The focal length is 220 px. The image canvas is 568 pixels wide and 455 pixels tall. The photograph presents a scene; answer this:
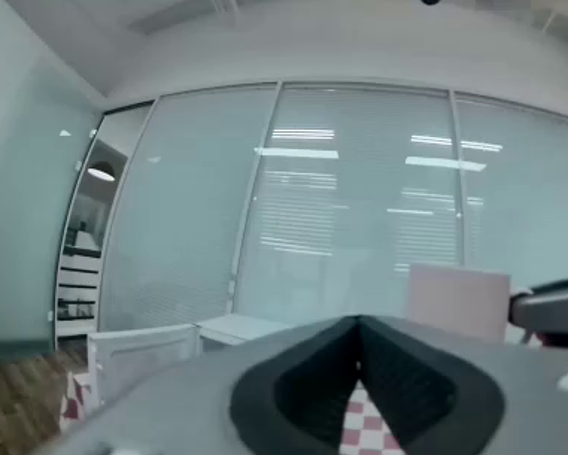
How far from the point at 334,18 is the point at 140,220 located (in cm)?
206.5

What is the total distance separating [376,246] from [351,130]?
656 millimetres

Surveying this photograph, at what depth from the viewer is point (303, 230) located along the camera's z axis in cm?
110.1

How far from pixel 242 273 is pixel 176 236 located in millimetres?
479

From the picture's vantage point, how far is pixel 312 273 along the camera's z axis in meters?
1.045

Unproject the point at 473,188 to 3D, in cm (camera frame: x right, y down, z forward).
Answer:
(92.7, -18.4, 84.7)

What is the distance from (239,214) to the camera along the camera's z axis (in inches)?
47.75

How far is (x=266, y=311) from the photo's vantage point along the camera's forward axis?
1.080 metres

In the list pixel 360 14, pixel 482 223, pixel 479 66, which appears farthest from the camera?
pixel 360 14

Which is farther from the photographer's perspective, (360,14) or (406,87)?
(360,14)

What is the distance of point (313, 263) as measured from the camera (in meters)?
1.051

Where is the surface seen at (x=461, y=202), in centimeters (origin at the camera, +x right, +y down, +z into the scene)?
(84.5, -11.3, 85.9)

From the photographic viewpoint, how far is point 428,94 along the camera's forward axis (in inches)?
40.21

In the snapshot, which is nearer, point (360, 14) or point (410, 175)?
point (410, 175)

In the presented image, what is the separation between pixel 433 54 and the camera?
1.051 m

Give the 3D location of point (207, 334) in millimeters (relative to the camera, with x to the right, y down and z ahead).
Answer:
(-280, 378, 786)

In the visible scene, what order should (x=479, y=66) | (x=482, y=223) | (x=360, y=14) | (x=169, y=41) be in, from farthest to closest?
(x=169, y=41)
(x=360, y=14)
(x=479, y=66)
(x=482, y=223)

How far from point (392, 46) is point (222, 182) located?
1462 millimetres

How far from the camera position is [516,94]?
0.811m

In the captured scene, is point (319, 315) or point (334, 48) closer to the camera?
point (319, 315)

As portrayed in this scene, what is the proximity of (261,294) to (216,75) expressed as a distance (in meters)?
1.573

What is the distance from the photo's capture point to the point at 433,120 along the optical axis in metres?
0.985

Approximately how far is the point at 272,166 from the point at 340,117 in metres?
0.485
